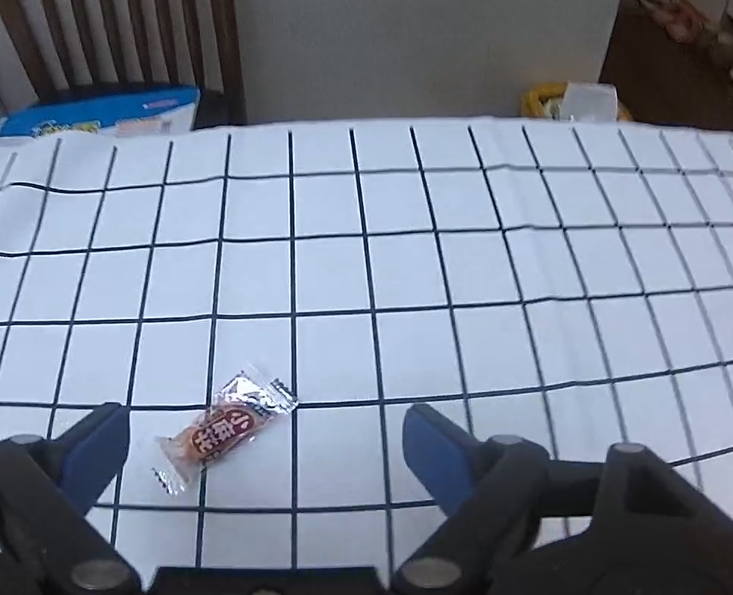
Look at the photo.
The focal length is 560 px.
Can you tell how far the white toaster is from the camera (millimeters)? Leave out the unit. Not in this picture
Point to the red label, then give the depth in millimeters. (223, 431), 225 mm
